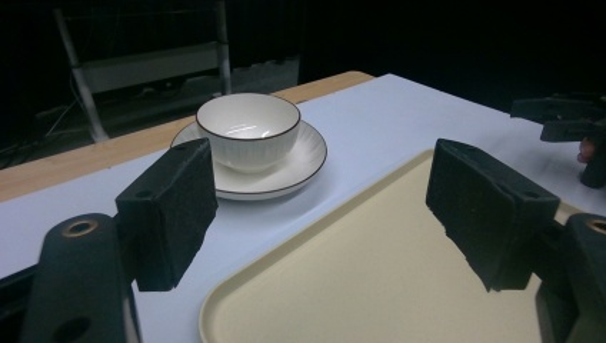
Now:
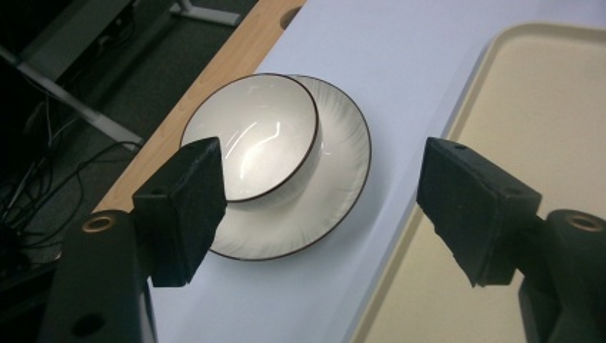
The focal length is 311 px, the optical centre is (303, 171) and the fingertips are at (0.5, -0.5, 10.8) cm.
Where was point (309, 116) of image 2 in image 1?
[292, 118]
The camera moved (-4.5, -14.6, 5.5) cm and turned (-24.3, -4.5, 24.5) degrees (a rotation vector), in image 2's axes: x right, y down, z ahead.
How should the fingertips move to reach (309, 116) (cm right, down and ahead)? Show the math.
Match in image 1: (292, 118)
Lens distortion: small
Without the rotation = (292, 118) rotated by (24.3, 4.5, -24.5) degrees = (260, -27)
Shift in y = -27 - 116 = -143 px
Pixels from centre = -27 - 171 = -198 px
Depth = (focal length * move down - pixels from centre * move ahead) / shift = (311 * (-14.6) - (-198) * 5.5) / (-143) = (-4540.6 - (-1089)) / (-143) = -3451.6 / (-143) = 24.1 cm
Right of the camera = (x - centre x) * depth / focal length = (309 - 303) * 24.1 / 311 = 0.5 cm
Down from the camera = (y - centre y) * depth / focal length = (116 - 171) * 24.1 / 311 = -4.3 cm
Offset = (right, down, depth) - fingertips = (0.5, -4.3, 24.1) - (0.5, -0.5, 10.8) = (0.0, -3.8, 13.3) cm
Is that point where the fingertips would close? no
